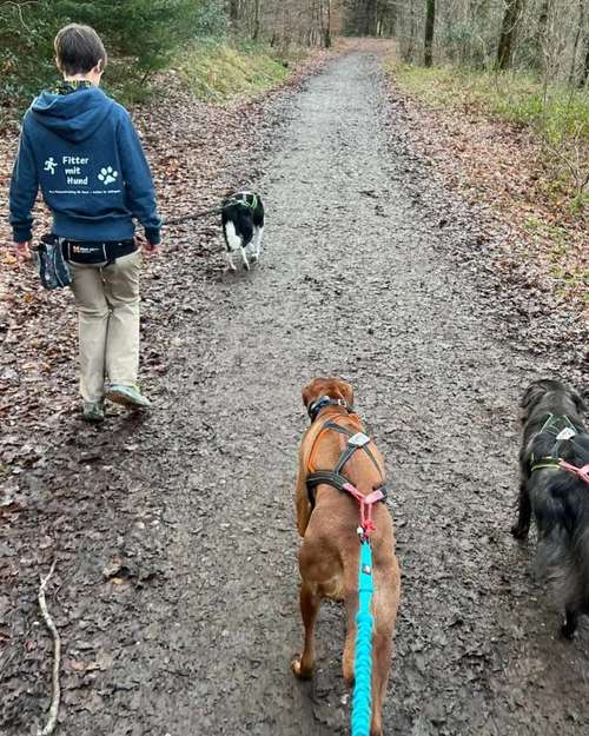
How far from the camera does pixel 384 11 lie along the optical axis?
60.5m

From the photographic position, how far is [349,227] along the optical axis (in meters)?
10.3

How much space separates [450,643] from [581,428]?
1.56 m

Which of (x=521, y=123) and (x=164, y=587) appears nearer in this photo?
(x=164, y=587)

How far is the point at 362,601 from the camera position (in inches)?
87.7

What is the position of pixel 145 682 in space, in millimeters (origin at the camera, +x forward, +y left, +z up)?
(3145, 781, -1649)

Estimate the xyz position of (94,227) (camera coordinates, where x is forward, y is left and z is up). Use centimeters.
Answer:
(440, 147, 103)

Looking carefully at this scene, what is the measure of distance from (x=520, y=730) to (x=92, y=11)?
13.1 meters

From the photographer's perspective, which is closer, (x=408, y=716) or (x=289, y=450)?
(x=408, y=716)

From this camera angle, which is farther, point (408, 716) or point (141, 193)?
point (141, 193)

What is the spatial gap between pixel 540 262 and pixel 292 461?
226 inches

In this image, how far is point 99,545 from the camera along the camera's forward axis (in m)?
3.99

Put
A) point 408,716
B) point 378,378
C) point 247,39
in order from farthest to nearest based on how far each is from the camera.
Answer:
point 247,39 > point 378,378 > point 408,716

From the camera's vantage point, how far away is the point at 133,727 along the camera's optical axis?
2930mm

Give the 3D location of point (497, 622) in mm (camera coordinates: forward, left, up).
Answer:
(3527, -1195, -1497)

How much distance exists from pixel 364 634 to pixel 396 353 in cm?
473

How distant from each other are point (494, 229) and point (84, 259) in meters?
7.58

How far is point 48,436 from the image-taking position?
16.5ft

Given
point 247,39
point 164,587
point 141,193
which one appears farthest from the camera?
point 247,39

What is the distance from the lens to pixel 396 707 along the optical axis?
304cm

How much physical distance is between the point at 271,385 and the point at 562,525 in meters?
3.24

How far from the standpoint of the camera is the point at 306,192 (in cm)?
1193

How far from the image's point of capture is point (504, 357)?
21.2ft
